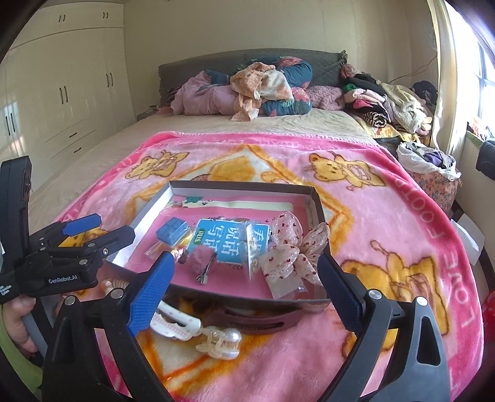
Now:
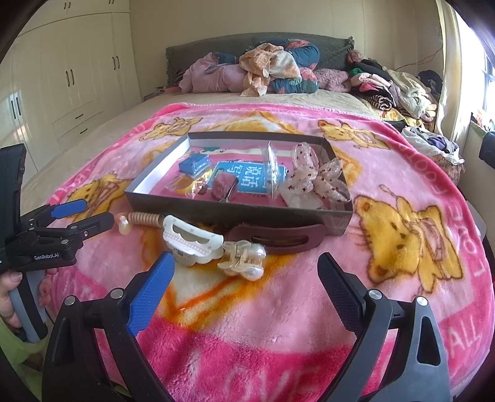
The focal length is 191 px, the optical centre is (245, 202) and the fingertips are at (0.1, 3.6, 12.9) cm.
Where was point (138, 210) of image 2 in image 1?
[121, 278]
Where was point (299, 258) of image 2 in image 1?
[275, 339]
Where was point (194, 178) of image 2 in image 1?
[172, 247]
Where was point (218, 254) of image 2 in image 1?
[197, 333]
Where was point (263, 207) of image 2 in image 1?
[239, 297]
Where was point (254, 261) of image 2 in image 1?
[229, 346]
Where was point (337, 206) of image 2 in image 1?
[317, 289]
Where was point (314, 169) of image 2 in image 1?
[296, 247]
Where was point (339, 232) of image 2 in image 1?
[318, 311]
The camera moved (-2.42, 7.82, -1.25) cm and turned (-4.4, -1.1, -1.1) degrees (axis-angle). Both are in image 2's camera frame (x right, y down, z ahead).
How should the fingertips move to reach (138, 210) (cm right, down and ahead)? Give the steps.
Match in image 1: (121, 278)
Lens distortion: too large to triangulate
Depth by eye: about 24.9 cm
Right of the camera: about -15.8 cm
Down from the camera: about 1.1 cm
Offset = (right, down, depth) - fingertips = (-15.8, 1.1, 24.9) - (0.1, 3.6, 12.9) = (-15.9, -2.5, 12.0) cm
Between the fingers? no
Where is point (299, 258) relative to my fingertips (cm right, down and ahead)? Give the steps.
Match in image 1: (275, 339)
Lens distortion: too large to triangulate
Depth by eye: about 19.1 cm
Right of the camera: about 5.7 cm
Down from the camera: about 6.0 cm
Offset = (right, down, depth) - fingertips = (5.7, 6.0, 19.1) - (0.1, 3.6, 12.9) = (5.6, 2.4, 6.2) cm
Between the fingers? no
